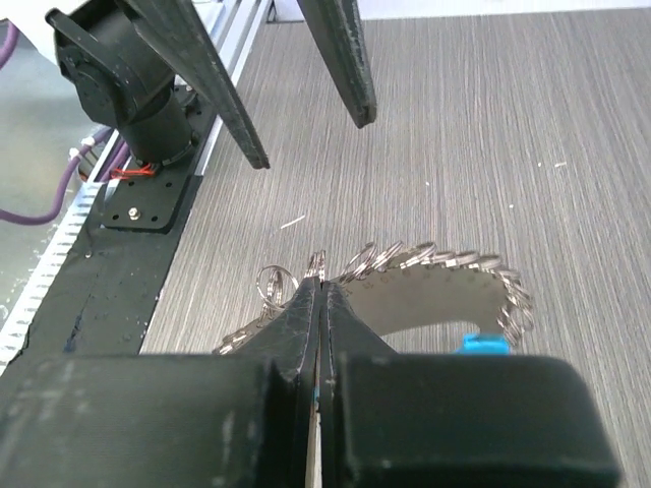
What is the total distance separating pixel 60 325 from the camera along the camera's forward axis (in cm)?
32.2

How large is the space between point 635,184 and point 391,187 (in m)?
0.203

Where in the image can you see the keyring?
[431,260]

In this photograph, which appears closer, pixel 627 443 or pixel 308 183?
pixel 627 443

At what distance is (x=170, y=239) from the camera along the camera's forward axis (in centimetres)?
35.7

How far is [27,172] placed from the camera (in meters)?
0.428

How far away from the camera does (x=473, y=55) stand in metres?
0.441

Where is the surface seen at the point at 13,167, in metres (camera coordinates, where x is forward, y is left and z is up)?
(0.435, 0.346, 0.084)

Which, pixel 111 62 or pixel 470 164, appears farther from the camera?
pixel 470 164

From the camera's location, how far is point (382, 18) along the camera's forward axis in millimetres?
519

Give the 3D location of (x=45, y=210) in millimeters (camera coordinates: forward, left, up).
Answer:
(395, 282, 33)

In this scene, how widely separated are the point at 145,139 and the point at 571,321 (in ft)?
1.240

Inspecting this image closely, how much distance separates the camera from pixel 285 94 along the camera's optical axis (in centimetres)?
44.5

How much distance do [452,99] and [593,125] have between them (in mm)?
133

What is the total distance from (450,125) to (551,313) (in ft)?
0.662

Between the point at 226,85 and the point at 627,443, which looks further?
the point at 627,443

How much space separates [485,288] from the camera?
0.178 meters

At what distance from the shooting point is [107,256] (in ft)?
1.157
